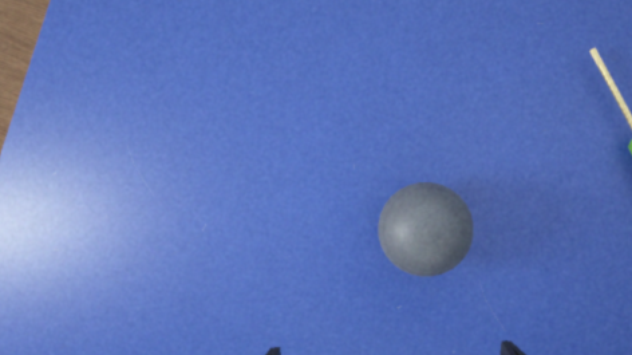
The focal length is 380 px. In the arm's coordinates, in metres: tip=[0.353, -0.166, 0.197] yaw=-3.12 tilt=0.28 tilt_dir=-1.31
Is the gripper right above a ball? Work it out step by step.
Ball: at (426, 229)
Where the gripper would land: (388, 283)
Gap right in the image ≈ 0.018 m
Gap up in the image ≈ 0.038 m
Image right, in the arm's axes = (cos(yaw), sin(yaw)) = (cos(-3.12), sin(-3.12)) = (-1.000, -0.022)
Image up, in the arm's axes = (-sin(yaw), cos(yaw)) = (0.022, -1.000)
Move = gap right × image right + gap up × image up = 0.018 × (-1.000, -0.022) + 0.038 × (0.022, -1.000) = (-0.017, -0.038) m
New position = tip + move = (0.353, -0.166) + (-0.017, -0.038) = (0.336, -0.204) m
Distance to move = √((-0.017)² + (-0.038)²) = 0.042 m
Lined up (within 0.02 m)? 0.042 ≥ 0.02, so no
